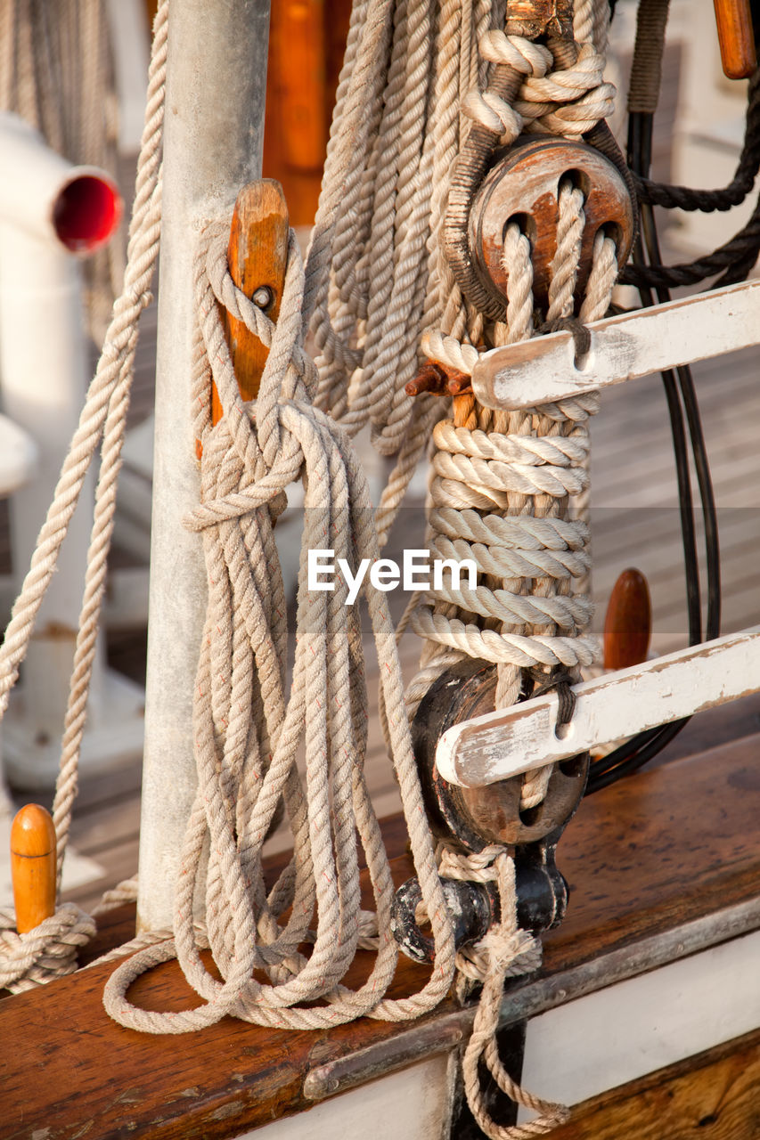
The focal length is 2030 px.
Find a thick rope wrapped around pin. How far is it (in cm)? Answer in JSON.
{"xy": [276, 717], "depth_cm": 160.4}
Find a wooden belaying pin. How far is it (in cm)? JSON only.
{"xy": [255, 280], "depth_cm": 154.0}
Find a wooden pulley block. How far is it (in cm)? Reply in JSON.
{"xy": [494, 798], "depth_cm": 158.3}
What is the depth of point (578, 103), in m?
1.547
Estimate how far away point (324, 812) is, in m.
1.562
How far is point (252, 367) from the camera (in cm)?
156.6
